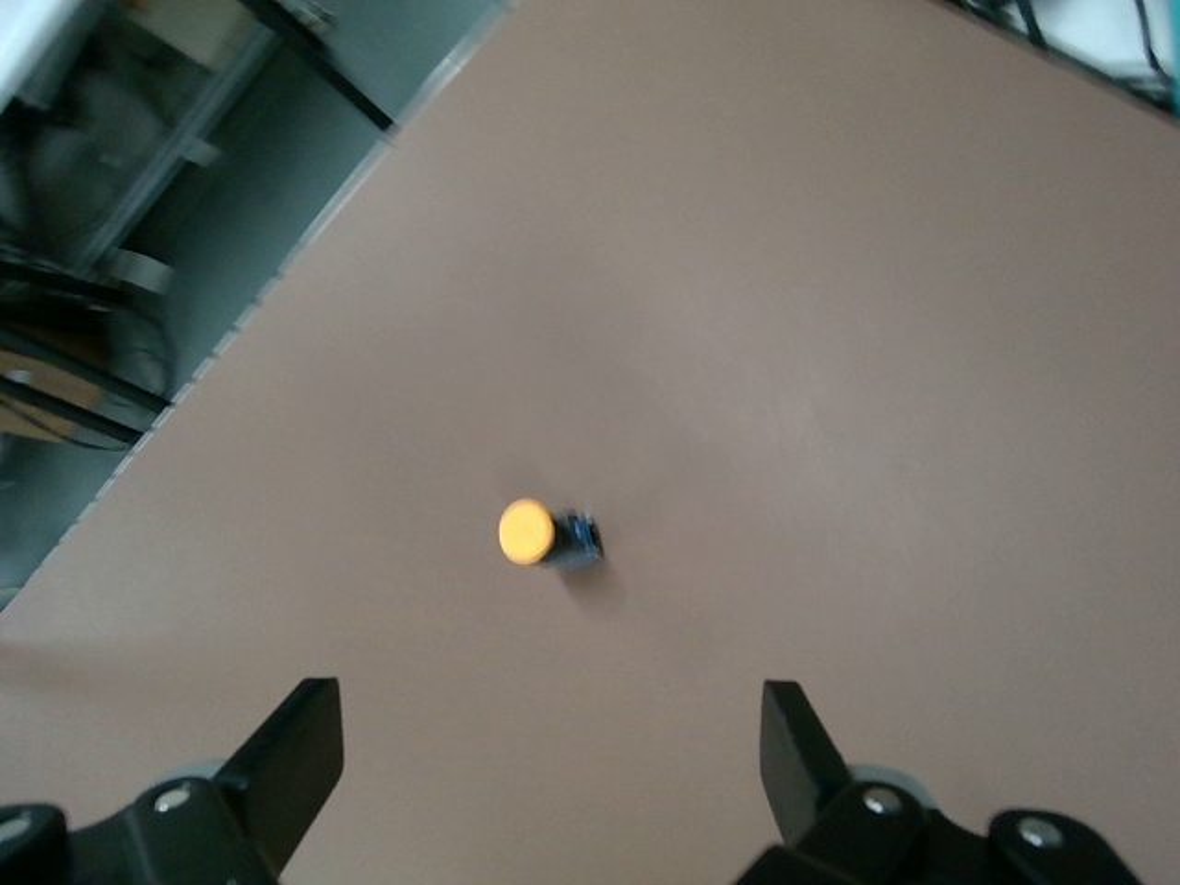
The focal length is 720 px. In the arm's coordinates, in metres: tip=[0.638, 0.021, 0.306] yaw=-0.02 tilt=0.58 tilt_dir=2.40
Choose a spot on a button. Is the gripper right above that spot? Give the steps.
Button: pixel (548, 535)
Going straight down, the gripper lands at: (806, 676)
Gap right in the picture ≈ -0.135 m
Gap up in the picture ≈ 0.087 m
Picture right, in the arm's axes = (cos(yaw), sin(yaw)) = (cos(-0.02), sin(-0.02)) = (1.000, -0.020)
Picture up, in the arm's axes = (-sin(yaw), cos(yaw)) = (0.020, 1.000)
Move = gap right * picture right + gap up * picture up = -0.135 * (1.000, -0.020) + 0.087 * (0.020, 1.000) = (-0.133, 0.090) m
New position = tip + move = (0.638, 0.021) + (-0.133, 0.090) = (0.505, 0.111) m
Length of the move = sqrt((-0.133)^2 + 0.090^2) = 0.161 m
Lined up (within 0.02 m)? 0.161 >= 0.02, so no
